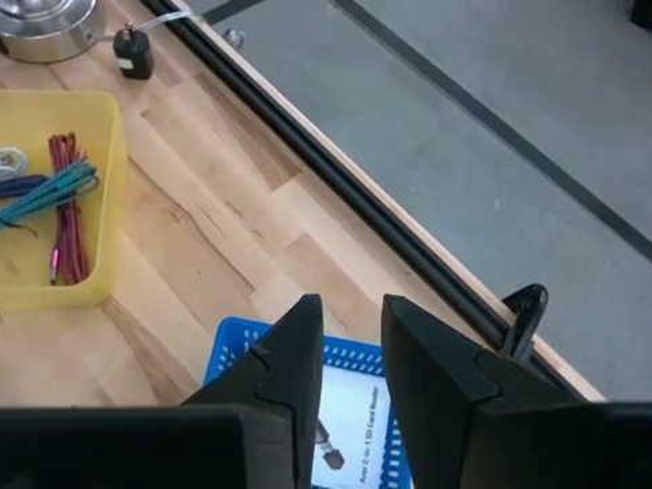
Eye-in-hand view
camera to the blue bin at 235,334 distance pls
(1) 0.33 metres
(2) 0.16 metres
1
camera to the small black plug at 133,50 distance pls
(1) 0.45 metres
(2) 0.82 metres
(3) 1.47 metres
1
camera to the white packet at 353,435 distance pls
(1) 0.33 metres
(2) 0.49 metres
1
